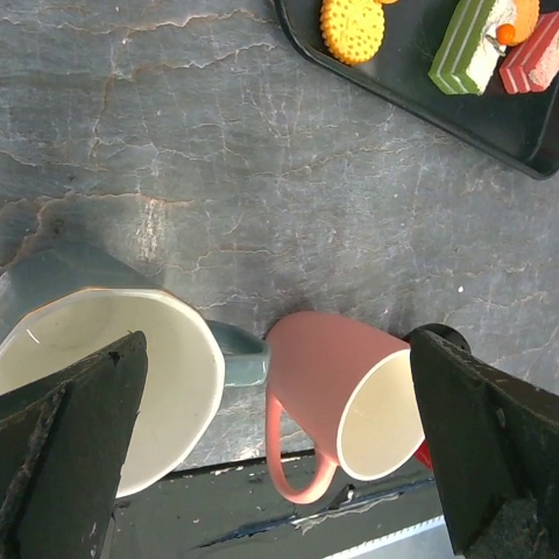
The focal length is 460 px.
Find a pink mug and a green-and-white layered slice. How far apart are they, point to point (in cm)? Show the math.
Pink mug: pixel (339, 373), depth: about 25.2 cm
Green-and-white layered slice: pixel (466, 58), depth: about 31.9 cm
Difference in the image plane: about 23.0 cm
Depth difference = 31.9 - 25.2 = 6.7 cm
Straight-line distance = sqrt(difference in the image plane^2 + depth difference^2) = sqrt(23.0^2 + 6.7^2) = 24.0 cm
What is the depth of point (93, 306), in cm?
24.3
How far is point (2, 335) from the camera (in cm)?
13.8
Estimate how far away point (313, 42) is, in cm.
28.4
